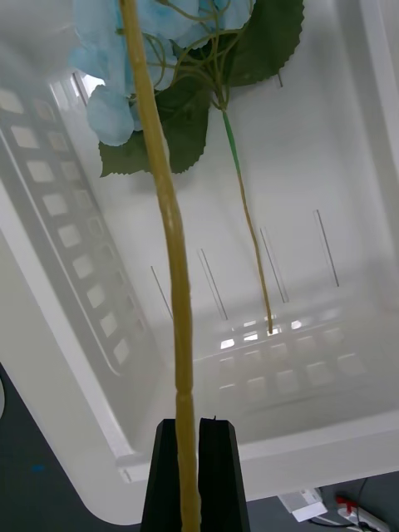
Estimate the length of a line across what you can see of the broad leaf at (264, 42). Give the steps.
Physical size ≈ 3.8 cm
Opposite edges: (244, 32), (290, 54)
Size in the image = √((290 - 244)² + (54 - 32)²) = 51 px
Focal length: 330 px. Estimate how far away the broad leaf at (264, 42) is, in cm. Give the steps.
Depth = focal length × physical size / size in the image = 330 × 3.8 / 51 = 24.6 cm
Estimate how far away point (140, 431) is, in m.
0.255
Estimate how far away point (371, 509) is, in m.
1.288
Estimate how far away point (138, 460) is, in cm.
23.7
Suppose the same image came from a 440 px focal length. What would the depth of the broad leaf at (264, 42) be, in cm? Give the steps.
Depth = focal length × physical size / size in the image = 440 × 3.8 / 51 = 32.8 cm
